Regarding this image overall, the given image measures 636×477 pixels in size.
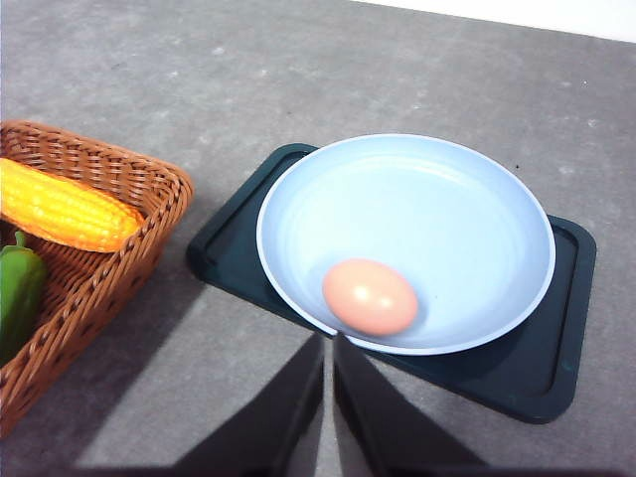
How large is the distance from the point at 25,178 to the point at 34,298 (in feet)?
0.293

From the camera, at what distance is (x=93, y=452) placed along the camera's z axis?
24.3 centimetres

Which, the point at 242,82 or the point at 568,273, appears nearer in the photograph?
the point at 568,273

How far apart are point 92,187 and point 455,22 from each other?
48.4 cm

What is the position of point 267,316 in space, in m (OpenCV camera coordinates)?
(-0.039, 0.052, 0.298)

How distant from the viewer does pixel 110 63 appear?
53.2cm

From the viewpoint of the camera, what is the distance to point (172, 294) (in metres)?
0.311

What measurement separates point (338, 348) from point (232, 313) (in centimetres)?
20.1

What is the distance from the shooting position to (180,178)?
0.299m

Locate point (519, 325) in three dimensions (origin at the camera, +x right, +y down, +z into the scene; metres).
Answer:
(0.121, 0.055, 0.284)

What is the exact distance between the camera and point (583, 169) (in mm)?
389

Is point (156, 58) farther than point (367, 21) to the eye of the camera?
No

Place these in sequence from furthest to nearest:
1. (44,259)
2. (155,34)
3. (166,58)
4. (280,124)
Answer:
1. (155,34)
2. (166,58)
3. (280,124)
4. (44,259)

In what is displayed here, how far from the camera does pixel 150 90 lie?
19.23 inches

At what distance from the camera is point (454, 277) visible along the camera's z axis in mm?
305

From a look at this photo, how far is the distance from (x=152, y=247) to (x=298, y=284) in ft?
0.308

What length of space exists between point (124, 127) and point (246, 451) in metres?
0.443

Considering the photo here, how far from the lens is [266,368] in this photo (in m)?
0.274

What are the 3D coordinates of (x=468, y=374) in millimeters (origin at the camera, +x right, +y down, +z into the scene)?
(83, 80, 263)

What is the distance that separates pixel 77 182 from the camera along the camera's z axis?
32.4 centimetres

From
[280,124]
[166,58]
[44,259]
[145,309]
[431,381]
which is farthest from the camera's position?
[166,58]

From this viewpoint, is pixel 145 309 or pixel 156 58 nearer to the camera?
pixel 145 309
